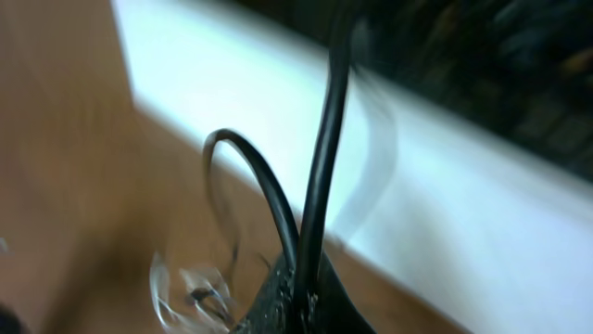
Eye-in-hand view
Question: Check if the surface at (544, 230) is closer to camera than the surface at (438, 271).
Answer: Yes

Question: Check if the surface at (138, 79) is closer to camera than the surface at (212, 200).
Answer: No

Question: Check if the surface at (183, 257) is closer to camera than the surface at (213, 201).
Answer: Yes

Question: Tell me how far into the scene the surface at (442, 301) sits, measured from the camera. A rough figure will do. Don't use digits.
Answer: Sixty-four centimetres

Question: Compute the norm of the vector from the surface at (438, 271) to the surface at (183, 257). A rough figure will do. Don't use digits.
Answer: Fifty-two centimetres

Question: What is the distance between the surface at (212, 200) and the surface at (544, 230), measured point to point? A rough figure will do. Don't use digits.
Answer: Sixty-four centimetres

